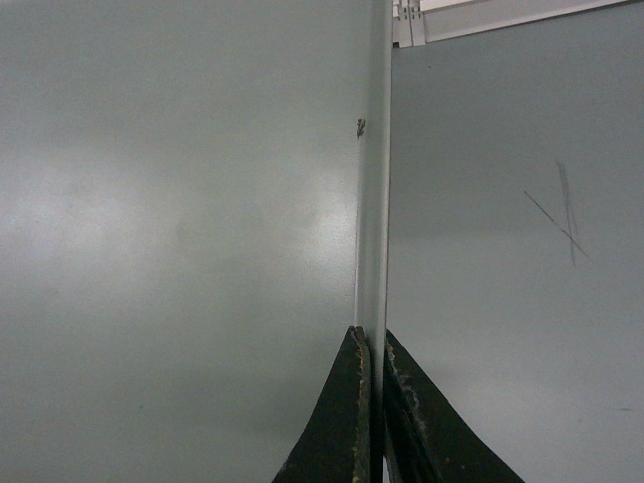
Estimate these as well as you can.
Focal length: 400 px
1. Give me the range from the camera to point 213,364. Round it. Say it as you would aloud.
Twelve centimetres.
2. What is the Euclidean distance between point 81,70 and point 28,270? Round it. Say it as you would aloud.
Eight centimetres.
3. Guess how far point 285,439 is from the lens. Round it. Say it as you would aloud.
Eleven centimetres.
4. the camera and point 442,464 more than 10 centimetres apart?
No.
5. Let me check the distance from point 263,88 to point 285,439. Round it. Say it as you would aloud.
Eleven centimetres.
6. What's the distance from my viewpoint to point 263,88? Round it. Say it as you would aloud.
Fourteen centimetres.
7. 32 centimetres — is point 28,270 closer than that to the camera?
Yes.
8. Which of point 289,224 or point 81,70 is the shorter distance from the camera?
Point 289,224.
